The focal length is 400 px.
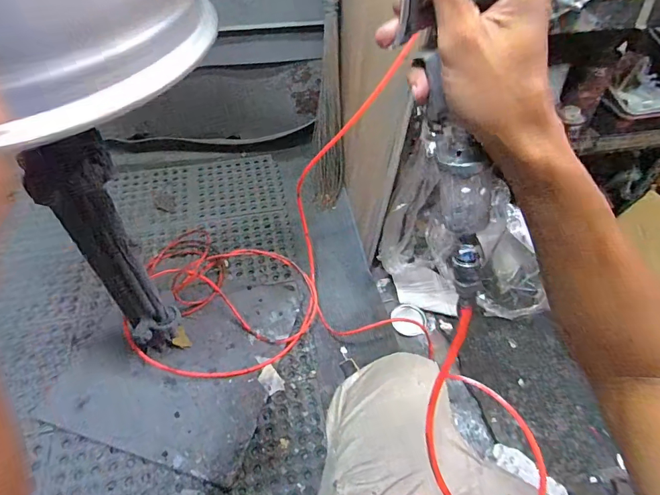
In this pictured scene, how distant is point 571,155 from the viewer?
25.1 cm

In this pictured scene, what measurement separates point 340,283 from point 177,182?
708 mm

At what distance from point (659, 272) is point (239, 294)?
3.841ft

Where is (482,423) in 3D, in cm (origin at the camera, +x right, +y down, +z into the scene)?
(34.6, 40.0, 91.9)

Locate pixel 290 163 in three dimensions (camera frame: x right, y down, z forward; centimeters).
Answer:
(-14.3, -30.1, 142.6)

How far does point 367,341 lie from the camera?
1035 mm

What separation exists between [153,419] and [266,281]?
0.440 metres

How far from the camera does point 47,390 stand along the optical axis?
91.9 cm

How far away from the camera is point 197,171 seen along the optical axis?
1425mm

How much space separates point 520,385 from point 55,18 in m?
1.088

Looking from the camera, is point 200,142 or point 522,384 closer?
point 522,384

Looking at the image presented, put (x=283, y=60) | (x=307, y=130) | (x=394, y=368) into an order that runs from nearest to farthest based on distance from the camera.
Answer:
(x=394, y=368)
(x=283, y=60)
(x=307, y=130)

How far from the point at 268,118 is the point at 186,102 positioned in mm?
284

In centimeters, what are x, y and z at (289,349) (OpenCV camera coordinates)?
(-10.4, 25.8, 100.9)

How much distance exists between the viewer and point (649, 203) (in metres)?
1.097

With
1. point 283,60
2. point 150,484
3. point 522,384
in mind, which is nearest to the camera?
point 150,484

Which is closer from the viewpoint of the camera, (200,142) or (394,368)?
(394,368)

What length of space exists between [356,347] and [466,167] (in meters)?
0.811

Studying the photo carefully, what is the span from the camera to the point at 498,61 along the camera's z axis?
0.742 feet

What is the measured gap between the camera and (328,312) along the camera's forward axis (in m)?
1.098

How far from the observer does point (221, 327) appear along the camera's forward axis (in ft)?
3.411

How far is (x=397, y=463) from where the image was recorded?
1.881 ft

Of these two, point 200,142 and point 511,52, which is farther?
point 200,142
